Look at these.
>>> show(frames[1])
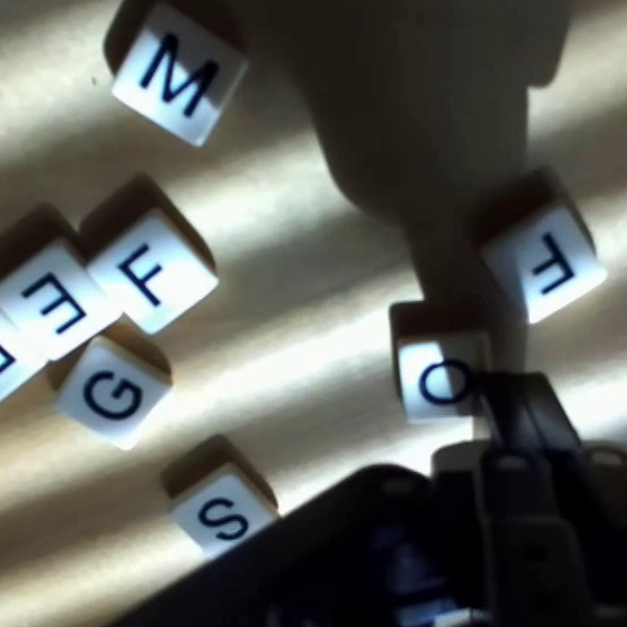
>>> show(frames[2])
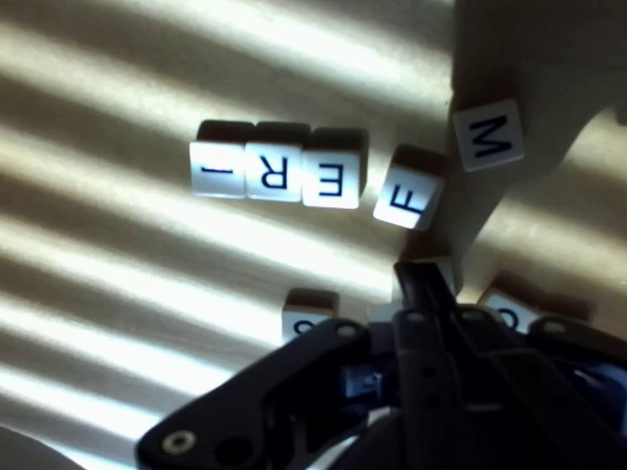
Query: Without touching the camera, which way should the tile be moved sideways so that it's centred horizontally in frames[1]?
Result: right
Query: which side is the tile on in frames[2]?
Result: right
